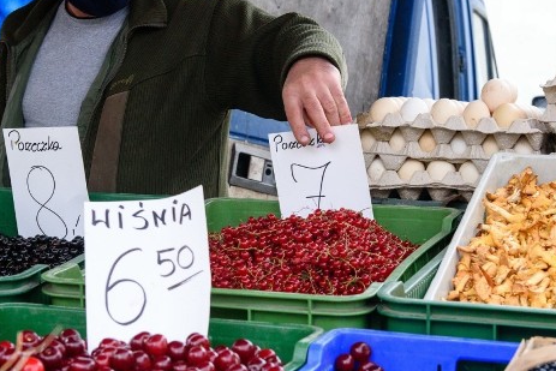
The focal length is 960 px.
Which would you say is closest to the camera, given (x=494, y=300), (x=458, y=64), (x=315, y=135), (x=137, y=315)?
(x=137, y=315)

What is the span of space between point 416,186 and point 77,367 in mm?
2028

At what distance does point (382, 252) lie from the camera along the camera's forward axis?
2577mm

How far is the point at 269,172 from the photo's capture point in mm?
4810

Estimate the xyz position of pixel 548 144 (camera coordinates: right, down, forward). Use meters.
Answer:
(1.02, -0.15, 3.62)

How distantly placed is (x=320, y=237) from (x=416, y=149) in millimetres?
1008

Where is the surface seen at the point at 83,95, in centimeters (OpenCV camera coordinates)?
(-73, -34, 364)

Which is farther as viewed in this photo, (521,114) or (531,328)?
(521,114)

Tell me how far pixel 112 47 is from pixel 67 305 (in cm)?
153

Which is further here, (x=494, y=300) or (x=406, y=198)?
(x=406, y=198)

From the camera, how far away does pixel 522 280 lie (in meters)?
2.40

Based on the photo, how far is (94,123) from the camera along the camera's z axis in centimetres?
353

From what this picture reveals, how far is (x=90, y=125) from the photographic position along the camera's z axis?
3.53m

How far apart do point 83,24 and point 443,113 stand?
1.45 m

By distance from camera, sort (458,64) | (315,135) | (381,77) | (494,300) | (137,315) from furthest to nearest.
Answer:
(458,64) → (381,77) → (315,135) → (494,300) → (137,315)

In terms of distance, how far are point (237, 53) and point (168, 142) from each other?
0.42 m

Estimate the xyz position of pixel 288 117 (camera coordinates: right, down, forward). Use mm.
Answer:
(33, -205, 2888)

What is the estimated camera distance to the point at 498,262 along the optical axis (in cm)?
251

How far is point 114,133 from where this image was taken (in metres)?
3.54

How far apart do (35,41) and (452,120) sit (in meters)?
1.66

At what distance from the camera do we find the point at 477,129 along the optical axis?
344cm

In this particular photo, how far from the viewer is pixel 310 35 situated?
3.20 m
